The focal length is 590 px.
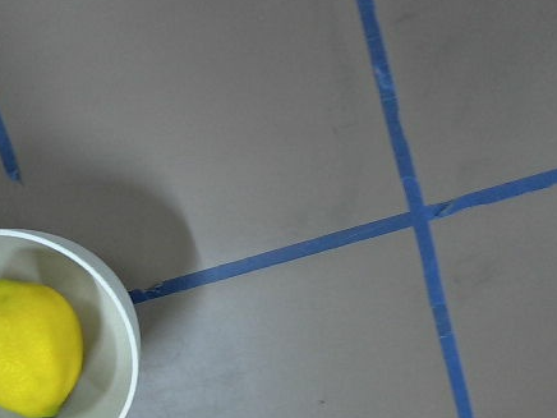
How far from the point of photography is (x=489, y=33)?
1.199 feet

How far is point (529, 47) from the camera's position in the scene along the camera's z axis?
36.6 centimetres

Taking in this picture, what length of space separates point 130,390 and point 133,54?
203mm

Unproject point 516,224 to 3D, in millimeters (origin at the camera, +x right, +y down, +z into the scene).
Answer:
(152, 10, 384)

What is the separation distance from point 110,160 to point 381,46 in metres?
0.18

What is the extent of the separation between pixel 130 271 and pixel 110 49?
14.3 cm

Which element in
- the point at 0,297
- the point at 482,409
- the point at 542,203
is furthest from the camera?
the point at 482,409

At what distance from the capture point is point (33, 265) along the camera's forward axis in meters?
0.40

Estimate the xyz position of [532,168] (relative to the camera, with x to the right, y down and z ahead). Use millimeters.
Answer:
(158, -25, 378)

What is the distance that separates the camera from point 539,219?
38.3 centimetres

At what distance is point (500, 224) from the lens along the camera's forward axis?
1.261 ft

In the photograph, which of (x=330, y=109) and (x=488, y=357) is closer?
(x=330, y=109)

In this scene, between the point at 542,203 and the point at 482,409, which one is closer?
the point at 542,203

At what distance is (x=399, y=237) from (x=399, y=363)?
0.290 feet

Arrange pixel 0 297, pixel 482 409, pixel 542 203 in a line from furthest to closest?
pixel 482 409, pixel 542 203, pixel 0 297

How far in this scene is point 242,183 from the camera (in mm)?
383

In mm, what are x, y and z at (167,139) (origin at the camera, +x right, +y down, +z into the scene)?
(-70, -44, 379)

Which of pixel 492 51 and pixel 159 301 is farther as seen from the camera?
pixel 159 301

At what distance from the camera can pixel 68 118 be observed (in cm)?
37.8

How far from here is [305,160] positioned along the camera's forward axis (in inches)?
14.96

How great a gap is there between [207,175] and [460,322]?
7.61 inches

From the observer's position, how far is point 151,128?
1.242 feet

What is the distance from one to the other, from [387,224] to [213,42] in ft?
0.52
